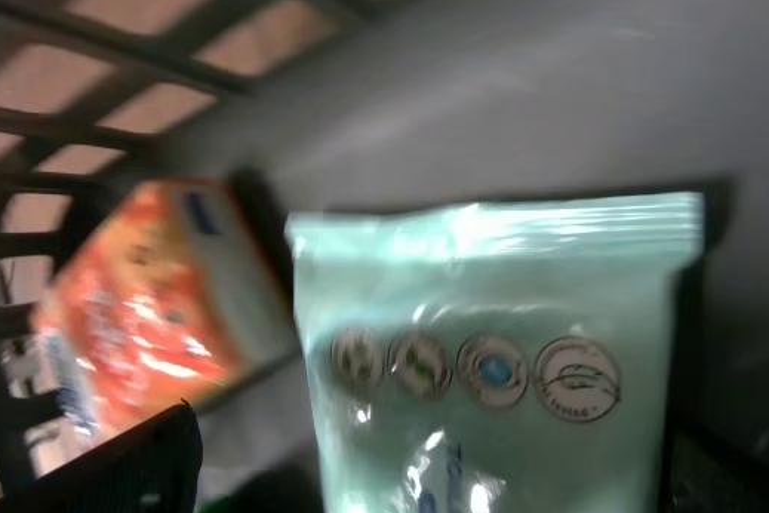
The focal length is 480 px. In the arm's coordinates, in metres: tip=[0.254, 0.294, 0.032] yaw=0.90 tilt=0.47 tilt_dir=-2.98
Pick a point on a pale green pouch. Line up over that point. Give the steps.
Pale green pouch: pixel (492, 352)
Spot straight below the gripper: (426, 421)
Offset right in the image ≈ 0.013 m
Offset up in the image ≈ 0.016 m
Image right, in the arm's axes = (cos(yaw), sin(yaw)) = (cos(0.90), sin(0.90)) = (0.622, 0.783)
Image up, in the arm's axes = (-sin(yaw), cos(yaw)) = (-0.783, 0.622)
Move = offset right × image right + offset up × image up = 0.013 × (0.622, 0.783) + 0.016 × (-0.783, 0.622) = (-0.004, 0.020) m
New position = tip + move = (0.254, 0.294) + (-0.004, 0.020) = (0.250, 0.314) m
Distance to move = √((-0.004)² + 0.020²) = 0.02040 m
Lined up before the move (within 0.02 m)? 0.02040 ≥ 0.02, so no
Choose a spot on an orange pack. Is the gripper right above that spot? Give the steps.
Orange pack: pixel (151, 306)
Spot straight below the gripper: (426, 421)
Offset right in the image ≈ -0.078 m
Offset up in the image ≈ 0.017 m
Image right, in the arm's axes = (cos(yaw), sin(yaw)) = (cos(0.90), sin(0.90)) = (0.622, 0.783)
Image up, in the arm's axes = (-sin(yaw), cos(yaw)) = (-0.783, 0.622)
Move = offset right × image right + offset up × image up = -0.078 × (0.622, 0.783) + 0.017 × (-0.783, 0.622) = (-0.062, -0.051) m
New position = tip + move = (0.254, 0.294) + (-0.062, -0.051) = (0.192, 0.243) m
Distance to move = √((-0.062)² + (-0.051)²) = 0.080 m
Lined up (within 0.02 m)? 0.080 ≥ 0.02, so no
